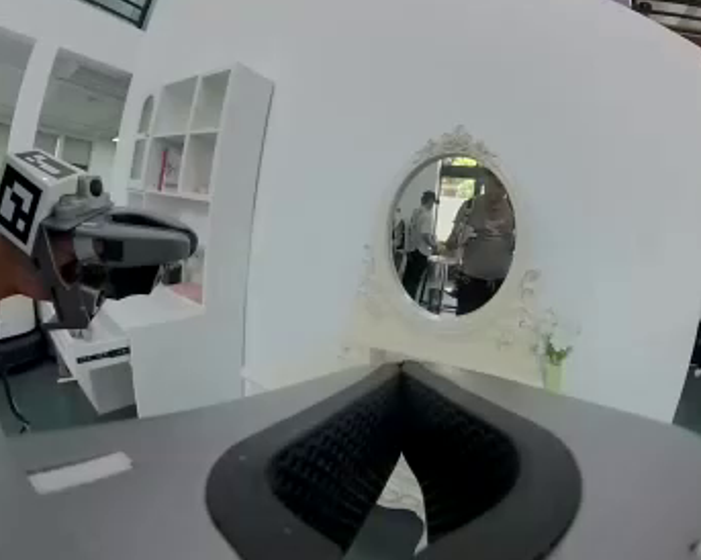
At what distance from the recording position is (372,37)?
3.469ft

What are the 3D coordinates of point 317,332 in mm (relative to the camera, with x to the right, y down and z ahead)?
(-143, 228, 1387)

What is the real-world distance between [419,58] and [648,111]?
883 mm

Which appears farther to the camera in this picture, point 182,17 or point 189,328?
point 182,17

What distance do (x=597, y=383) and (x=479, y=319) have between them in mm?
472

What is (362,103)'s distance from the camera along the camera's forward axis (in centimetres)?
112.2

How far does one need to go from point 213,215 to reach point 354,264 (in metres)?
0.667

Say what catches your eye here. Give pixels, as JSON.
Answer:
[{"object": "mirror", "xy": [452, 234]}]

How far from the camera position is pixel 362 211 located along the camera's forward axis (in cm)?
118.5

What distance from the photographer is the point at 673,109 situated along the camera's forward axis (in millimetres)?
581

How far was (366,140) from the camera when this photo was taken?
1134 mm

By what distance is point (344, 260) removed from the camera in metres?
1.260

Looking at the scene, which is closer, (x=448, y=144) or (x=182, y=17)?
(x=448, y=144)

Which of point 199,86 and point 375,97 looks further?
point 199,86

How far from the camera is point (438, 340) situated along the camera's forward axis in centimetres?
109.6

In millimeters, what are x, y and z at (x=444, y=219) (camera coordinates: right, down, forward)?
(336, -210, 1055)

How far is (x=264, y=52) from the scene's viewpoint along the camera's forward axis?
4.492ft

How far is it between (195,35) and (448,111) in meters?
1.984
